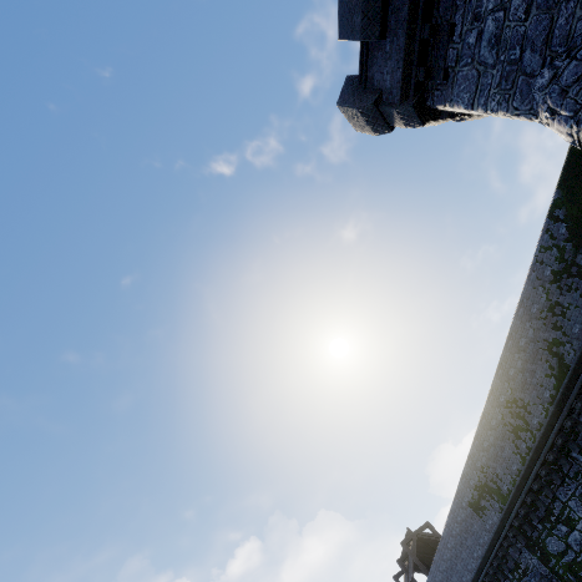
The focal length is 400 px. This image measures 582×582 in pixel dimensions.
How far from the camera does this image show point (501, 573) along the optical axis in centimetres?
1950

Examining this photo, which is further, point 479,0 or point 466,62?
point 466,62

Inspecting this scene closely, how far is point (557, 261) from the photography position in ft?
41.3

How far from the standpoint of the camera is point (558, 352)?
43.6 ft

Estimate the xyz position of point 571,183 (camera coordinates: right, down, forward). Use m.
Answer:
(8.39, -3.13, 11.72)

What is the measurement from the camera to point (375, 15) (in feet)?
40.2

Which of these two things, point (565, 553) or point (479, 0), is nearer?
point (479, 0)

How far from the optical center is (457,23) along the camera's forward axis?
1093 centimetres

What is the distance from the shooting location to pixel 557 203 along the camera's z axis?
40.0ft

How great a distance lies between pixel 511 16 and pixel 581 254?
271 inches

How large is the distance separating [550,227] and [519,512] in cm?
1318

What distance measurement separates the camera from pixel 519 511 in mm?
16846

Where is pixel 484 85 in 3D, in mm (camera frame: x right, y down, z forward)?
(5104, -5319, 10701)

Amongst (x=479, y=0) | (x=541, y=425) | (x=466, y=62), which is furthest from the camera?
(x=541, y=425)

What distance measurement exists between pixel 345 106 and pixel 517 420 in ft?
45.6

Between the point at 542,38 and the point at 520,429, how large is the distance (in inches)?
536

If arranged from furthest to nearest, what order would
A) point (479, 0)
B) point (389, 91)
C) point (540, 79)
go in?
point (389, 91) → point (479, 0) → point (540, 79)

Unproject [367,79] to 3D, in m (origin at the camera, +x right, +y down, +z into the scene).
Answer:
(2.55, -6.85, 13.67)

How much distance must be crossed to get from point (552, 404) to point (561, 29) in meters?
11.8

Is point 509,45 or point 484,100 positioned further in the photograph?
point 484,100

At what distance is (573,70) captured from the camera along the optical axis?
28.2 feet

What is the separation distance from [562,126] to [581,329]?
6.95m

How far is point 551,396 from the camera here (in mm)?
13939
